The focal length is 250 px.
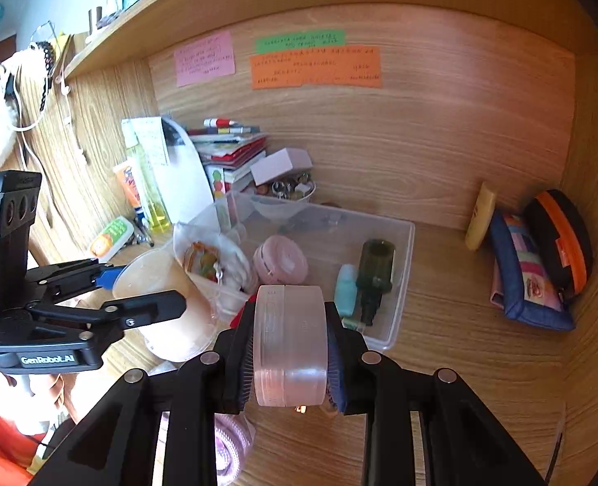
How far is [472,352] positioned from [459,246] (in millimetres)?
182

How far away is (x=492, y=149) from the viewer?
0.888 ft

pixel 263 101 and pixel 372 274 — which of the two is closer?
pixel 372 274

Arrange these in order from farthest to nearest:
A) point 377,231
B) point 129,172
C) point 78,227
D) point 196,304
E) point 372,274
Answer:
point 129,172
point 78,227
point 377,231
point 372,274
point 196,304

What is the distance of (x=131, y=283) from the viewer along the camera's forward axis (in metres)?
0.14

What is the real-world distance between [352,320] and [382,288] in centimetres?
4.7

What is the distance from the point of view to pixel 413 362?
0.699 ft

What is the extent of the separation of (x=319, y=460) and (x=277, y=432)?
4.4cm

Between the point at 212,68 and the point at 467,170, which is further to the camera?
the point at 212,68

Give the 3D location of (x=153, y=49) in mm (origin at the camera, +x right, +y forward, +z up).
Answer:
(-283, 333, 390)

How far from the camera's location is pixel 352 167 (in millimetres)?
389

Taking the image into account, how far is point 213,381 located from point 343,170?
1.249 feet

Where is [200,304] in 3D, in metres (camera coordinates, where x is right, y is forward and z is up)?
(-0.067, 0.161, -0.042)

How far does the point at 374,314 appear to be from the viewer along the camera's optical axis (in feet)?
0.82

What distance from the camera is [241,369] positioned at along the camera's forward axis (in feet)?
0.25

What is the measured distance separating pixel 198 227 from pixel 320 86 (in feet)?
0.88

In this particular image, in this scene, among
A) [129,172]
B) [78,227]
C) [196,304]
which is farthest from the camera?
[129,172]

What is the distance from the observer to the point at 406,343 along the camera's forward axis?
23.1 cm

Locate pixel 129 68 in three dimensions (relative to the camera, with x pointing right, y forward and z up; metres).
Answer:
(-0.345, 0.343, 0.366)

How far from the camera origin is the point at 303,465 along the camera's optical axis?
14.6cm

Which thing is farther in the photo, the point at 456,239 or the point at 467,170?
the point at 456,239

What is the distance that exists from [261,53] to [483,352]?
1.660 ft

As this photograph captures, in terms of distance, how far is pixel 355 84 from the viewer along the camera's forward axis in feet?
1.01
